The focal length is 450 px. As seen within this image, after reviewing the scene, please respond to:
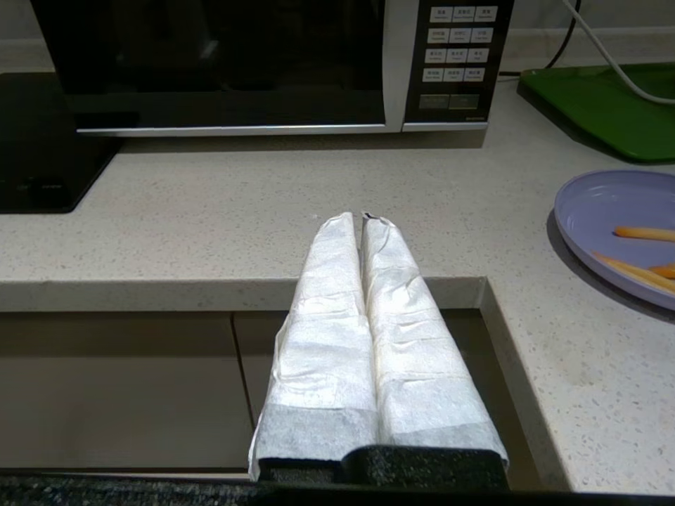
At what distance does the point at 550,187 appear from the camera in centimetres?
49.9

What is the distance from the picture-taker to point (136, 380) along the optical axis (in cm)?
49.7

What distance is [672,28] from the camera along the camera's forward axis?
0.85m

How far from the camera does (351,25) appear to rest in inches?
18.22

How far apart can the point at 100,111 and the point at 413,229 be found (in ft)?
1.23

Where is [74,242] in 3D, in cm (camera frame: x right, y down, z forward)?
(-24.7, -1.0, 41.0)

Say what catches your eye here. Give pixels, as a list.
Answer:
- white cable [628, 81]

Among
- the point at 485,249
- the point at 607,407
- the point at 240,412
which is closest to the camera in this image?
the point at 607,407

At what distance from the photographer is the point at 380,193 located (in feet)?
1.59

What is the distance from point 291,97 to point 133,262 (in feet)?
0.82

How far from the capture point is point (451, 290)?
1.305ft

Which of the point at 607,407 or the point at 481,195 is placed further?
the point at 481,195

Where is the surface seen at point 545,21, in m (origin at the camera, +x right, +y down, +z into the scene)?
(0.369, -0.413, 0.825)

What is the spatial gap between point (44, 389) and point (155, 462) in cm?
19.6

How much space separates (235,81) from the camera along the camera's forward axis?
0.49m

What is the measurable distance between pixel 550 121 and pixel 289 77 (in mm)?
363

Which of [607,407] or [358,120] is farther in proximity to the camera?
[358,120]

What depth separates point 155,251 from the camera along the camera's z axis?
40.4 cm
